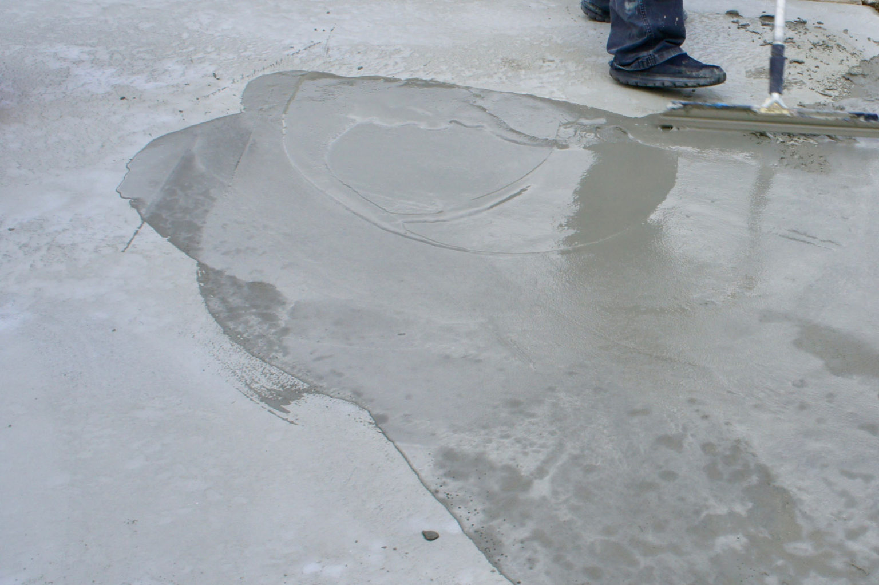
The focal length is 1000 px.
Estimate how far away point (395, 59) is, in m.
2.616
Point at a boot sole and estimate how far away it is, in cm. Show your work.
Pixel: (664, 80)
Edges: (610, 75), (725, 80)
Size in pixels = √((725 - 610)² + (80 - 75)²) = 115 px
Physical size ≈ 29.0 cm
Distance = focal length · physical size / size in pixels = 1000 · 29.0 / 115 = 252.2 cm
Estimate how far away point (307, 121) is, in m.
2.317
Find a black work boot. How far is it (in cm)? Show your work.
Pixel: (670, 74)
Edges: (610, 75), (725, 73)
Size in pixels = √((725 - 610)² + (75 - 73)²) = 115 px
Physical size ≈ 29.0 cm
Distance = focal length · physical size / size in pixels = 1000 · 29.0 / 115 = 252.2 cm
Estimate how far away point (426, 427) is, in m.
1.651
